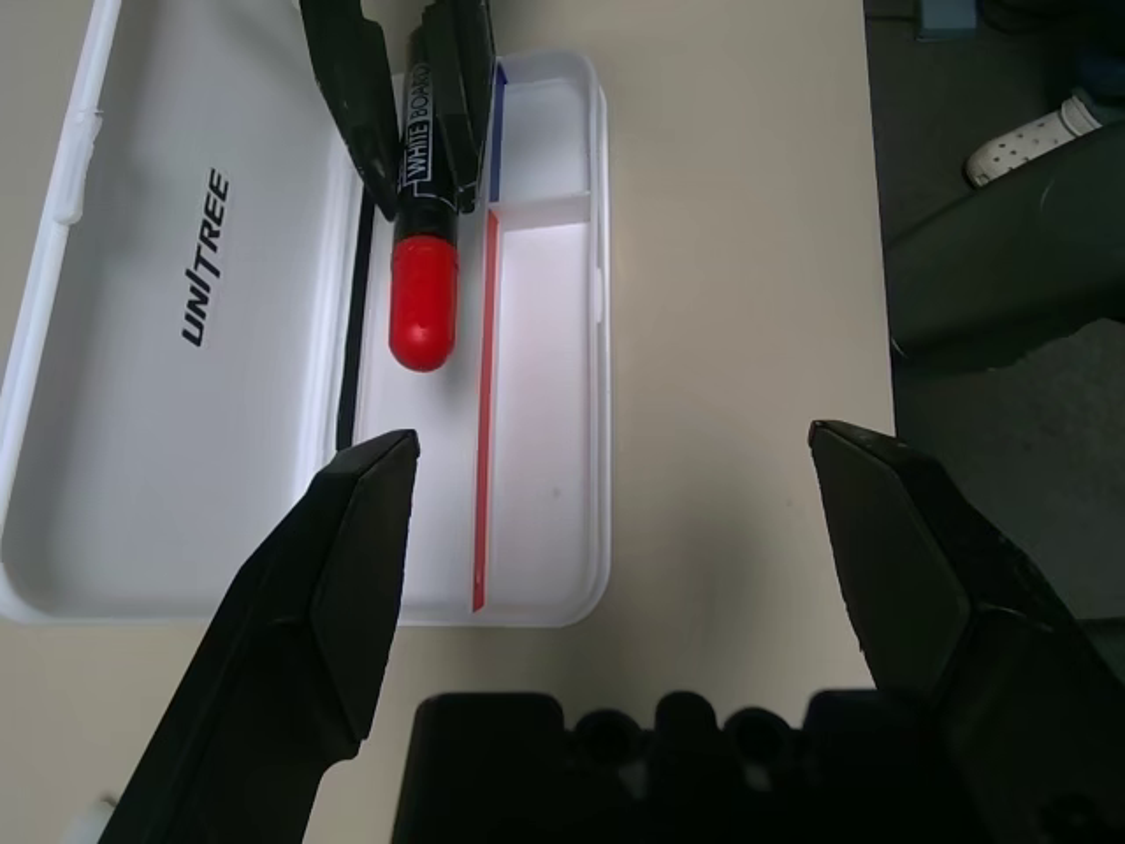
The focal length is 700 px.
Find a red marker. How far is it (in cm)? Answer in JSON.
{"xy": [424, 259], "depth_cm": 18.8}
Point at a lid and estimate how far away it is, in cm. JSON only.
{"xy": [185, 312], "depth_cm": 18.6}
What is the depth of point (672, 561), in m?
0.201
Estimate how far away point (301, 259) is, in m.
0.227
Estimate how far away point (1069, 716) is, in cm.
6.5
